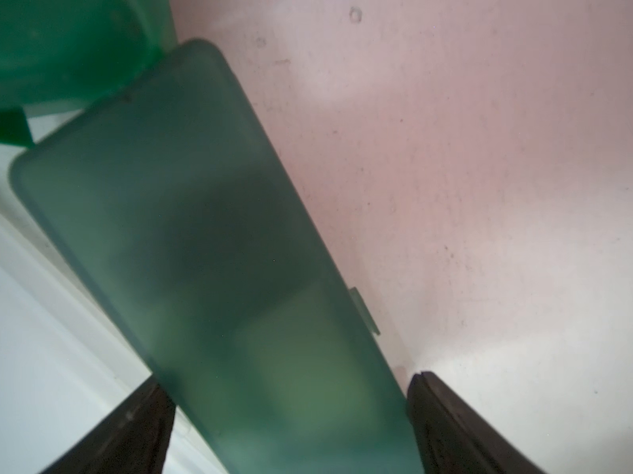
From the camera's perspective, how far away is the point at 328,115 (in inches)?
3.76

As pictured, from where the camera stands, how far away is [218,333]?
3.21 inches

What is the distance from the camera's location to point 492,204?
0.366ft

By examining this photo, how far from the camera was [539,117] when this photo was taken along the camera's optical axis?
0.106 metres

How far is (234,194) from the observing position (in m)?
0.077

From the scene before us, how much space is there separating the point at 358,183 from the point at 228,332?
0.068 m

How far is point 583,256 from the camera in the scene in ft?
0.396

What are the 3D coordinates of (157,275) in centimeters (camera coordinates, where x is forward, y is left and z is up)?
(7.7, 4.8, -1.1)

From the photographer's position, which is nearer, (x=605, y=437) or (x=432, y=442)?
(x=432, y=442)

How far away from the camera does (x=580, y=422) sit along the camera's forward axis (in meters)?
0.139

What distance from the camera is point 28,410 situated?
0.345 ft

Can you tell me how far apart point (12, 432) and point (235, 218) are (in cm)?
13.8

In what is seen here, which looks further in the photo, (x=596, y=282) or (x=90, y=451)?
(x=596, y=282)

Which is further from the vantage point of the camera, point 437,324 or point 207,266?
point 437,324

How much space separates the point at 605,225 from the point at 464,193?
64 millimetres

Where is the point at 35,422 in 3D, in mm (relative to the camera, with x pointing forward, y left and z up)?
(106, 120, -74)

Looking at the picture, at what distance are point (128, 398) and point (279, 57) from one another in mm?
111

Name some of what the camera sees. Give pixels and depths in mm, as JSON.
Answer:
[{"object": "translucent green pencil case", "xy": [218, 245], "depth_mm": 78}]
